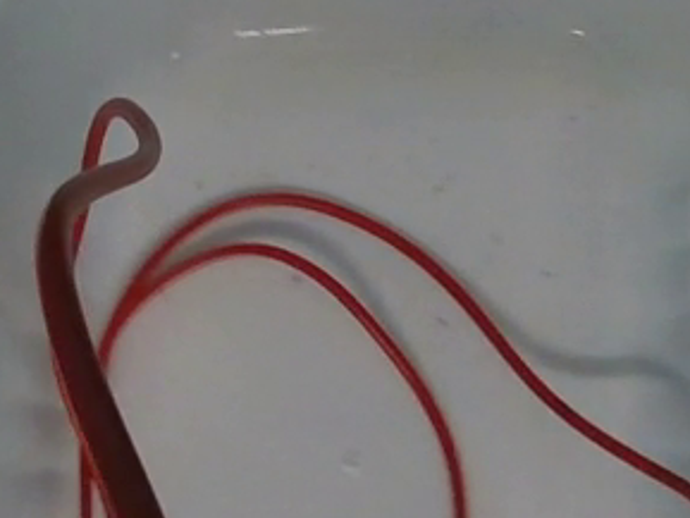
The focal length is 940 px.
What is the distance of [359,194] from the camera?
23.6 cm

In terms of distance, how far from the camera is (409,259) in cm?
23.2

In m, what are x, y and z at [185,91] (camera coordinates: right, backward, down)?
(-0.041, -0.241, -0.043)

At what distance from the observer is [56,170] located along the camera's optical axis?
0.215 m

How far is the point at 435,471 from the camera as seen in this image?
223 millimetres

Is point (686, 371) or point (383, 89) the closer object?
point (686, 371)

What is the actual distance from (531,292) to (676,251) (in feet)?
0.106

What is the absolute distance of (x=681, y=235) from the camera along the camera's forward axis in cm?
22.2

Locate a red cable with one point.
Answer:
(101, 416)

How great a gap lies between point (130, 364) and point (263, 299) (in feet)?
0.123

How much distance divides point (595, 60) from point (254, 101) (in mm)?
82

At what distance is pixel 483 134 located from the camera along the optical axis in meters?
0.236

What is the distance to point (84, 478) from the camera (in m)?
0.225

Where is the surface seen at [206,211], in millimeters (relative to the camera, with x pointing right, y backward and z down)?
(-35, -235, -12)

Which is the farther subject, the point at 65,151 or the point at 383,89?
the point at 383,89

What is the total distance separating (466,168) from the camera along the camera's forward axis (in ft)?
0.772

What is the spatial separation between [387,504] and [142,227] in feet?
0.301
